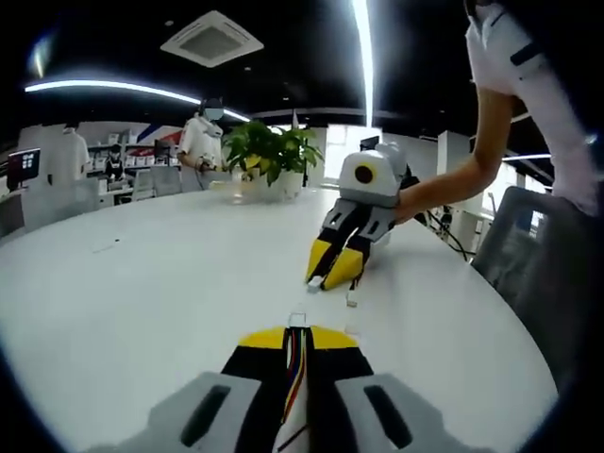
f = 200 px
What's the extra depth of pixel (x=191, y=102) beyond the potted plant seen at (x=269, y=156)? (Unit: centimeters) A rough figure will do. Number only.
307
Compare the small white JST connector seen at (x=298, y=318) with pixel (x=454, y=268): which one is closer to the camera?
small white JST connector seen at (x=298, y=318)
Give me the depth of the wide white worktop seen at (x=141, y=283). (Unit: centimeters) A rough figure will do. Number only.
15
How far away from the viewer does pixel (x=415, y=234) sit? (Unit: centimeters) A rough figure will do. Number only.
43
how far away is the wide white worktop seen at (x=141, y=283) from the potted plant seen at (x=269, y=156)
(Unit: centimeters) A rough figure will do. Number only.
59
